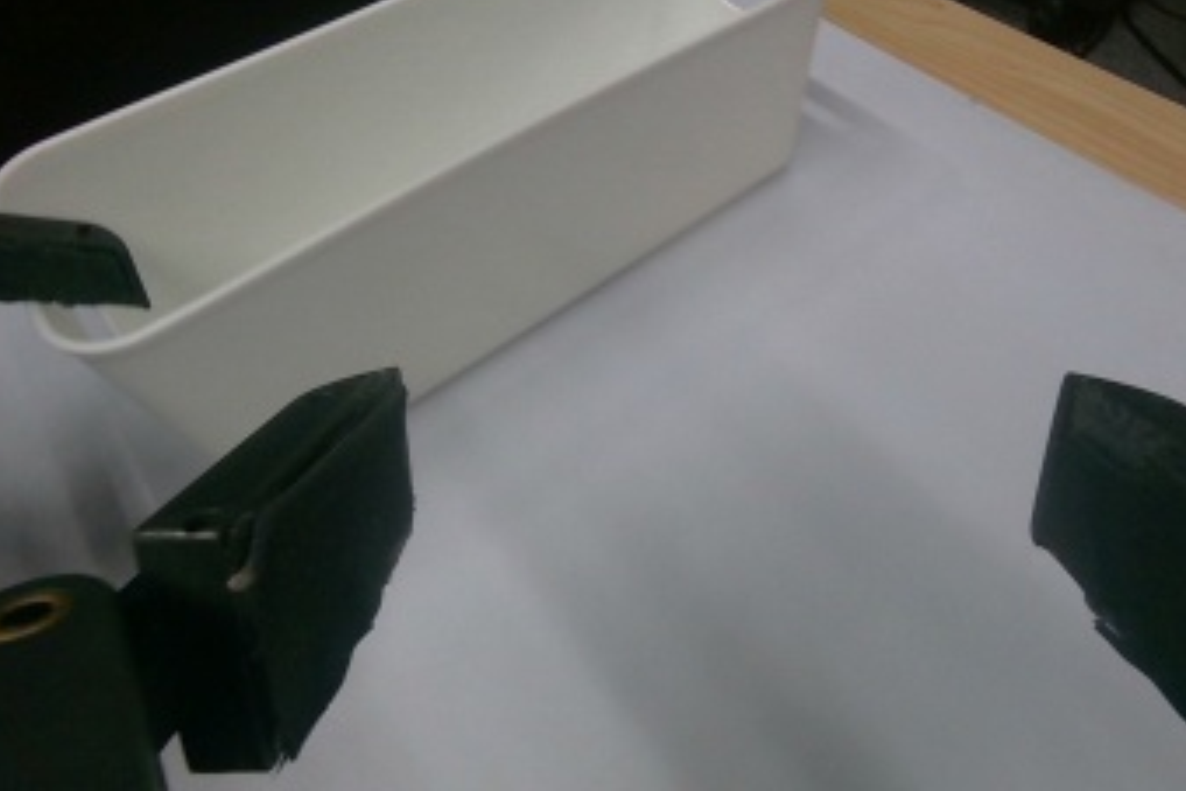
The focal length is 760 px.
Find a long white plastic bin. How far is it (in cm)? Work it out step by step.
Position in the image: (376, 253)
Opposite edges: (57, 341), (812, 24)
Apparent size = √((812 - 57)² + (341 - 24)²) = 819 px
Physical size ≈ 25.5 cm
Distance = focal length · physical size / apparent size = 760 · 25.5 / 819 = 23.7 cm
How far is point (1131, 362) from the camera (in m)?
0.278
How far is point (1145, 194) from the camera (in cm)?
32.8
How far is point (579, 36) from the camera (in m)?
0.334
